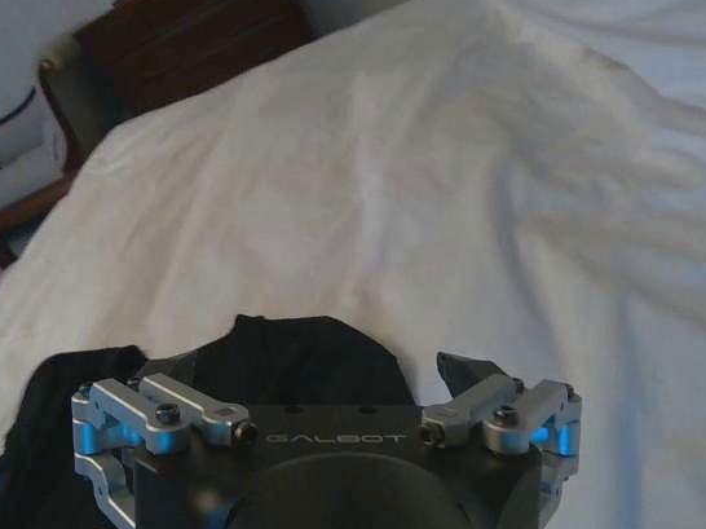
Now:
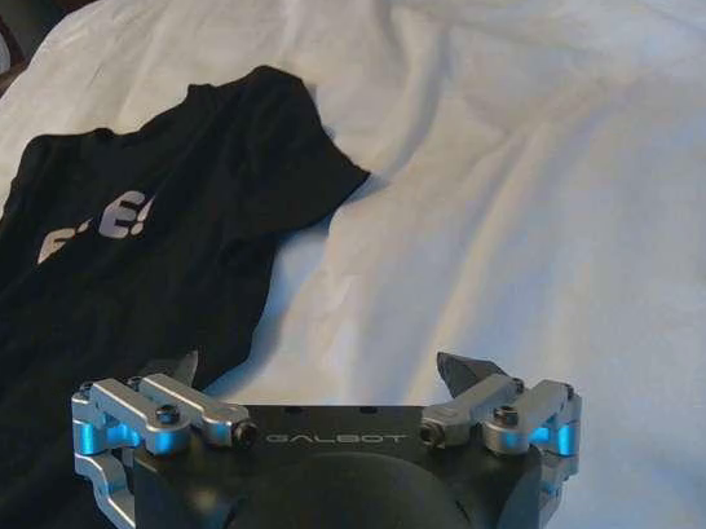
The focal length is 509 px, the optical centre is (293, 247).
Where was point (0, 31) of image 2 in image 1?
[59, 123]
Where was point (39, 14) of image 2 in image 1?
[98, 104]
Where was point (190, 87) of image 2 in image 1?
[237, 317]
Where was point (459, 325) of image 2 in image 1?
out of view
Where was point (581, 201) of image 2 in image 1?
out of view
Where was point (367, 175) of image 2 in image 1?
out of view
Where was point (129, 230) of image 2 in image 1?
out of view
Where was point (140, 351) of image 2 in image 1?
out of view
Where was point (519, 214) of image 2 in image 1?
out of view
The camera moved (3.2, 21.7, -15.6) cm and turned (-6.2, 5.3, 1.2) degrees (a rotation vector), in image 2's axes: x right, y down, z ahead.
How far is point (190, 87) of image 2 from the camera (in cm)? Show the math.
In image 1: (237, 317)
Lens distortion: small
With the camera's turn undone = (237, 317) rotated by (6.2, -5.3, -1.2) degrees = (190, 264)
Parallax in y = 264 - 87 = 177 px
Pixels from centre = 264 - 247 = 17 px
Depth = (focal length * move down - pixels from centre * move ahead) / parallax = (509 * 21.7 - 17 * (-15.6)) / 177 = (11045.3 - (-265.2)) / 177 = 11310.5 / 177 = 63.9 cm
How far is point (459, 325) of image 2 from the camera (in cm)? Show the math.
In image 1: out of view, so can't triangulate
Estimated depth: about 29.4 cm
